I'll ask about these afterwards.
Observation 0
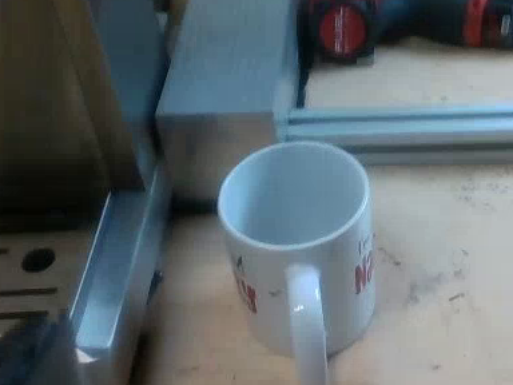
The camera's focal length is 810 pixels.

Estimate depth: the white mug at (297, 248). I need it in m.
The camera sees the white mug at (297, 248) at a depth of 0.403 m.
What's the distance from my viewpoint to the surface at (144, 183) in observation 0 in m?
The surface at (144, 183) in observation 0 appears at a camera distance of 0.510 m.
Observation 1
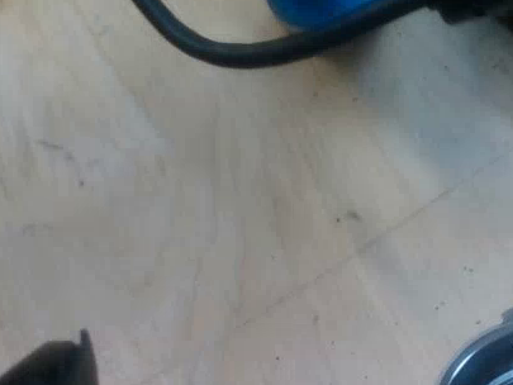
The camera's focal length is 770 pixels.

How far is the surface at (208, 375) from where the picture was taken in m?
The distance between the camera and the surface at (208, 375) comes out to 0.234 m.
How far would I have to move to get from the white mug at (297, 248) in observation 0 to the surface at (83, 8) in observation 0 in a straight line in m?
As the crow flies, the white mug at (297, 248) in observation 0 to the surface at (83, 8) in observation 0 is 0.169 m.
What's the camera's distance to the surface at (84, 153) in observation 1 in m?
The picture puts the surface at (84, 153) in observation 1 at a depth of 0.297 m.
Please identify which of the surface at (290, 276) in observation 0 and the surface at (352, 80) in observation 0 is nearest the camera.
Between the surface at (290, 276) in observation 0 and the surface at (352, 80) in observation 0, the lens is nearest to the surface at (290, 276) in observation 0.
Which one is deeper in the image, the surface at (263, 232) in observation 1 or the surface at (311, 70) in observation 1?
Of the surface at (311, 70) in observation 1 and the surface at (263, 232) in observation 1, the one sitting further away is the surface at (311, 70) in observation 1.
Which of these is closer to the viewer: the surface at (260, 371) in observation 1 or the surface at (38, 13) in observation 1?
Of the surface at (38, 13) in observation 1 and the surface at (260, 371) in observation 1, the one nearer the lens is the surface at (260, 371) in observation 1.
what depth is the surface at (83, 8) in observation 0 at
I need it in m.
The distance from the camera to the surface at (83, 8) in observation 0 is 0.438 m.
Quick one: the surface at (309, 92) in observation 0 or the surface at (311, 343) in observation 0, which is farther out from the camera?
Ranking the surface at (311, 343) in observation 0 and the surface at (309, 92) in observation 0 by depth, the farther comes out as the surface at (309, 92) in observation 0.
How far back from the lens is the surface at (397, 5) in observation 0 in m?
The camera sees the surface at (397, 5) in observation 0 at a depth of 0.662 m.
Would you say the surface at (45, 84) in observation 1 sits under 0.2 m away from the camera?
No.
